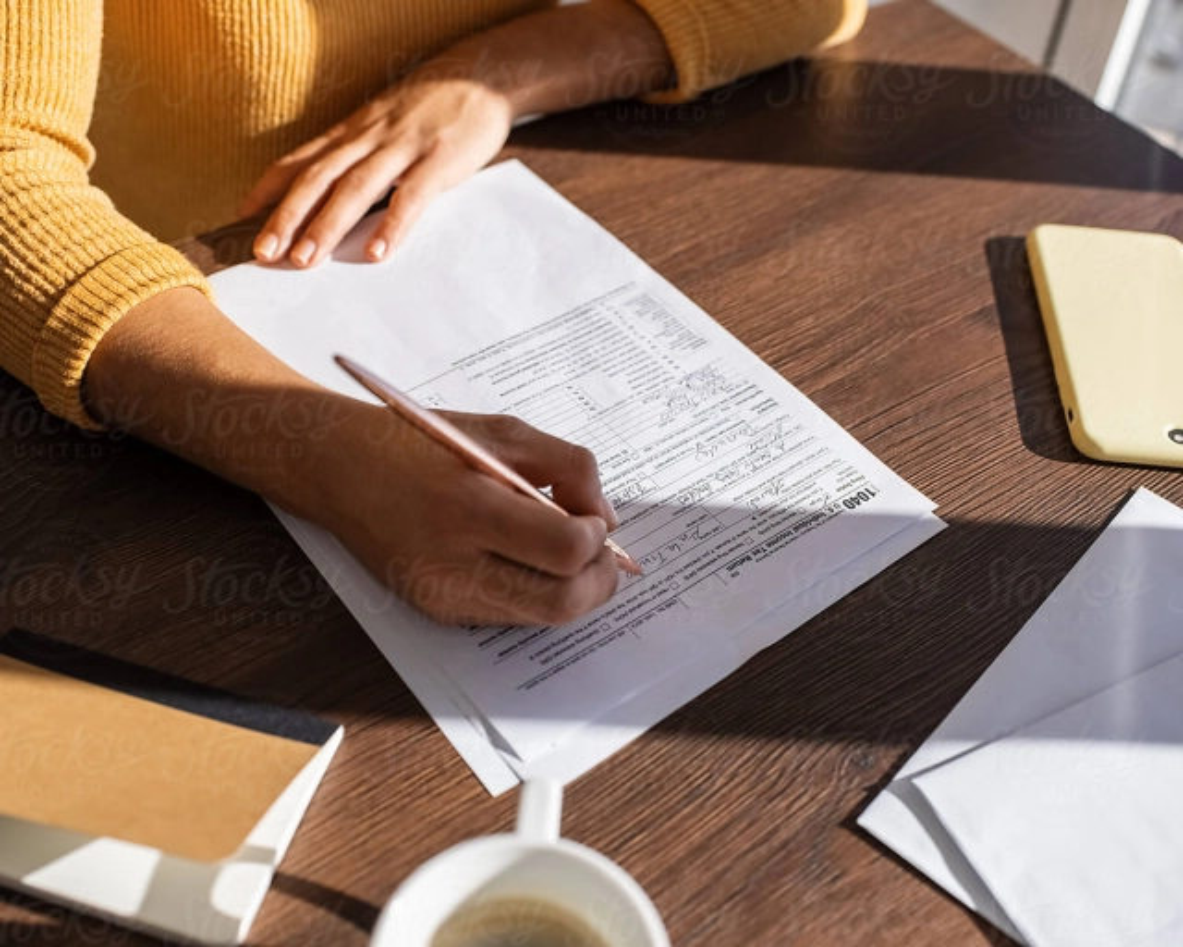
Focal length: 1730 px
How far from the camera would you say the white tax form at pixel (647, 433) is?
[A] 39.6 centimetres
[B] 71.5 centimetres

[B] 71.5 centimetres

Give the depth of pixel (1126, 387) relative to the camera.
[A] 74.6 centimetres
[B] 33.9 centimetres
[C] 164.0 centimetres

[A] 74.6 centimetres

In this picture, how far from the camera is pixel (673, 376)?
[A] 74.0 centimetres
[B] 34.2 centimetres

[A] 74.0 centimetres

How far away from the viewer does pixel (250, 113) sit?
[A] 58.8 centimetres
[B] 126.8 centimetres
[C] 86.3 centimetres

[C] 86.3 centimetres

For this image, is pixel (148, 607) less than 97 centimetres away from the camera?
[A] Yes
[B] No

[A] Yes

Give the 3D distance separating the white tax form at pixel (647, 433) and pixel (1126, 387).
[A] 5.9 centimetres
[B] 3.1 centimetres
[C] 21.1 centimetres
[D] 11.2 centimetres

[C] 21.1 centimetres

